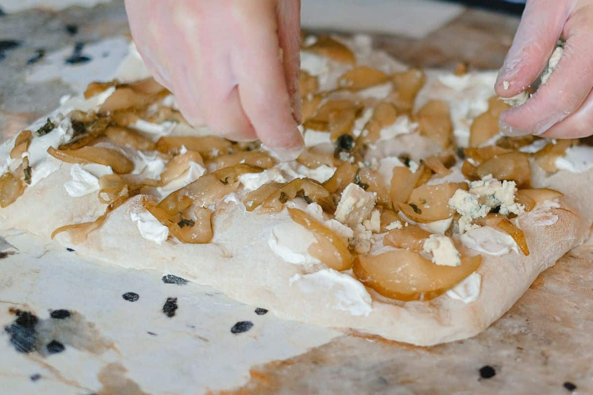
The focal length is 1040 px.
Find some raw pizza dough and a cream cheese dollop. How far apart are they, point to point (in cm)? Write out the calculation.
Raw pizza dough: at (257, 234), depth ≈ 51.6 cm
Cream cheese dollop: at (337, 289), depth ≈ 49.3 cm
Gap in the image plane ≈ 4.8 cm
Depth gap = 51.6 - 49.3 = 2.3 cm
Distance = √(gap in the image plane² + depth gap²) = √(4.8² + 2.3²) = 5.3 cm
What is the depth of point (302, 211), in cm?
50.9
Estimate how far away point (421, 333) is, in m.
0.485
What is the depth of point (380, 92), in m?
0.646
